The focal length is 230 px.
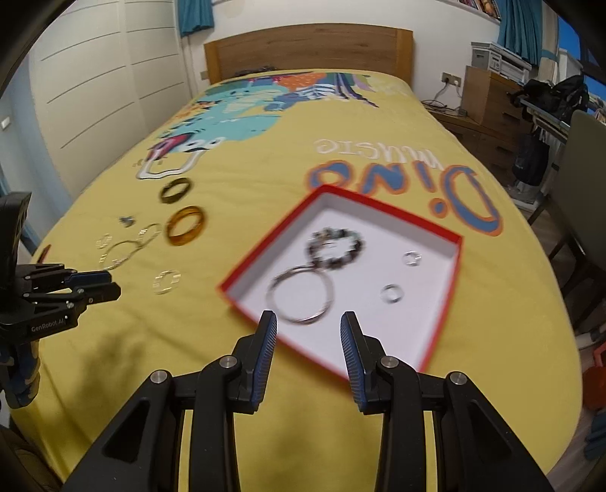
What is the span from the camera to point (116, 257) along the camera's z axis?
0.313 metres

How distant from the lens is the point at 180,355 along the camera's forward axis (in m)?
0.204

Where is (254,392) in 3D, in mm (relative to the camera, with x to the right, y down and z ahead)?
(-18, 45, 67)

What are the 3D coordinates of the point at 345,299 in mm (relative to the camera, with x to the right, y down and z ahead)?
(39, 44, 243)

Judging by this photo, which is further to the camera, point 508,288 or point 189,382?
point 508,288

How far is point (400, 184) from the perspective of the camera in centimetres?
35.6

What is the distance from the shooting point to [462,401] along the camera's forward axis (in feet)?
0.163

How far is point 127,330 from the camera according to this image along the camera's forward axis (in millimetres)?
223

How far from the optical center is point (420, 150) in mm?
464

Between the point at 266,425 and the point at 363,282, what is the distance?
0.584 feet

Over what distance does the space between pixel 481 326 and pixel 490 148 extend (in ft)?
5.489

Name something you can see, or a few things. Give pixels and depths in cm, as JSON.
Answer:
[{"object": "red box", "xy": [453, 272], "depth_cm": 22.5}]

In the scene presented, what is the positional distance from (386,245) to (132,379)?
0.351 m

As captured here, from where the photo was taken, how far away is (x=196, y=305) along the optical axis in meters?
0.245

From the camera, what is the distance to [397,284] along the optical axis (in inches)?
9.78

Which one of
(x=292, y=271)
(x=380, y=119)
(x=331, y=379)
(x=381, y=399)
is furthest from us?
(x=380, y=119)

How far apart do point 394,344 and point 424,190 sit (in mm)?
266

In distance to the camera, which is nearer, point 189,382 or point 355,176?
point 189,382
